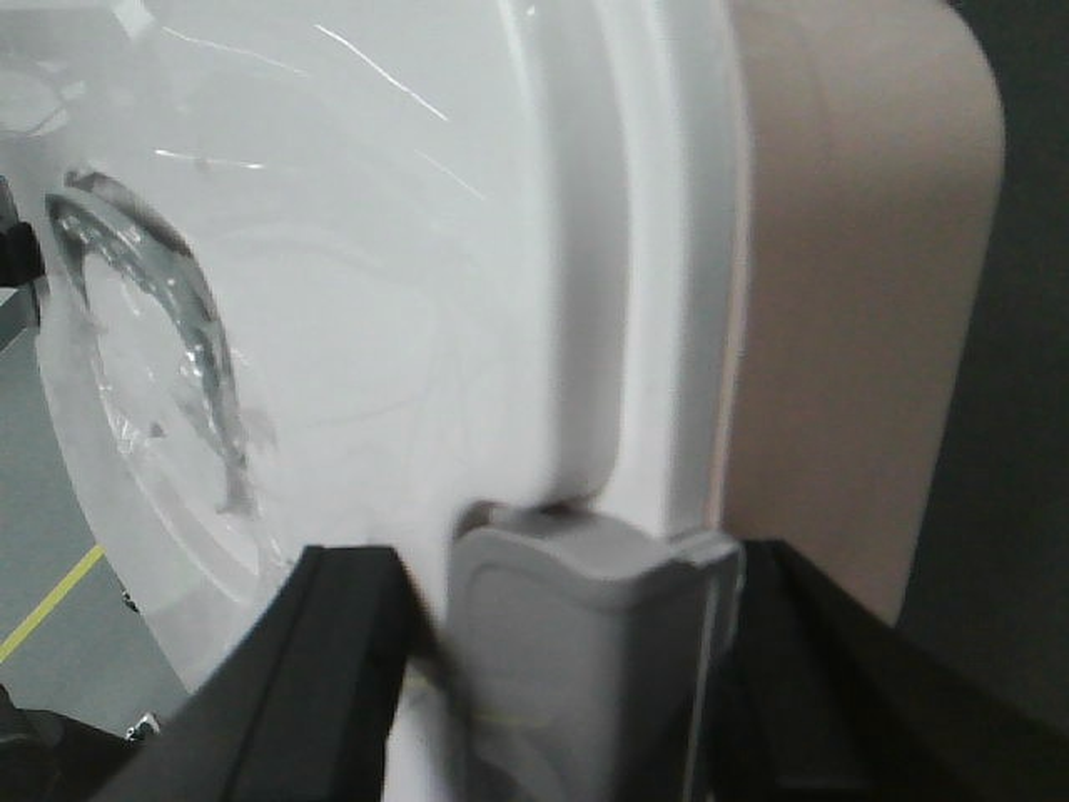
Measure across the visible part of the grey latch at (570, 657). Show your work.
Real size ≈ 3.3 cm
Endpoints: (451, 657), (717, 657)
Apparent size = 717 - 451 = 266 px
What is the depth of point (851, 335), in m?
0.099
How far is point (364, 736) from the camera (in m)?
0.081
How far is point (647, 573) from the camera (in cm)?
8.2
